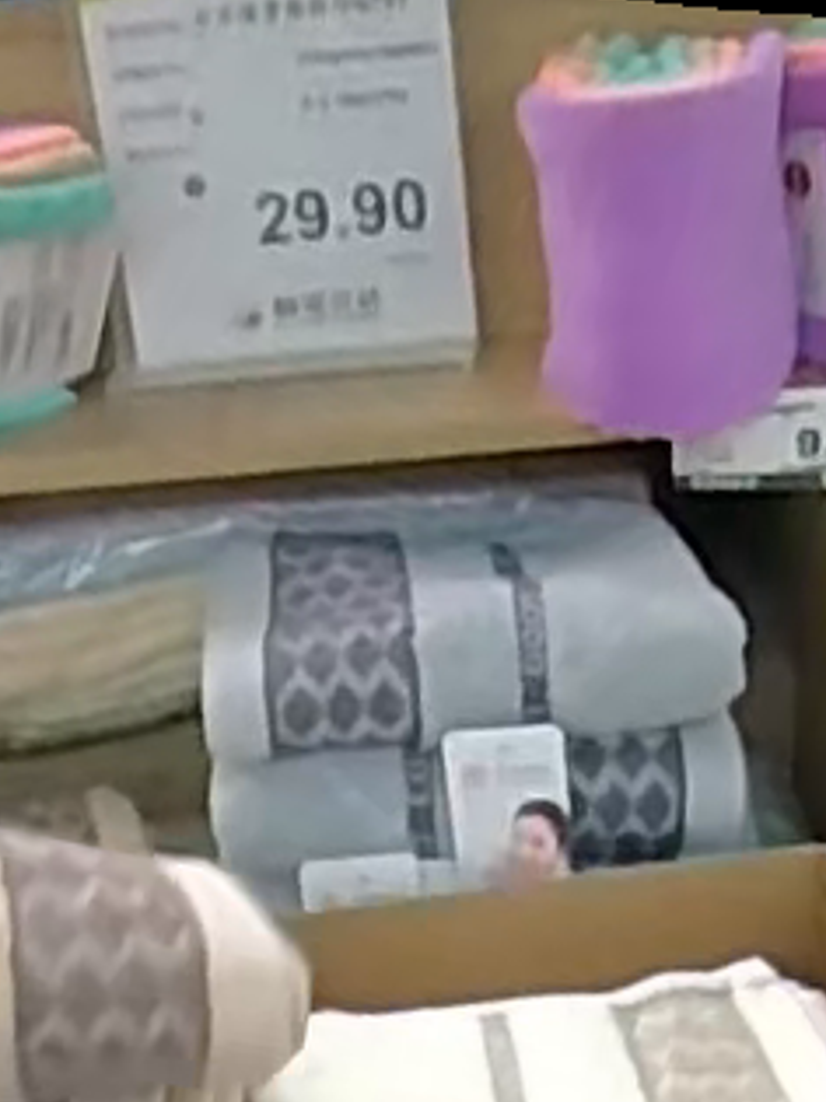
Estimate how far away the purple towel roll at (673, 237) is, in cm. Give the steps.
Opposite edges: (658, 40), (655, 440)
Real size ≈ 15.2 cm
Size in the image = √((658 - 655)² + (440 - 40)²) = 400 px
Focal length ≈ 2030 px
Depth = focal length · real size / size in the image = 2030 · 15.2 / 400 = 77.1 cm
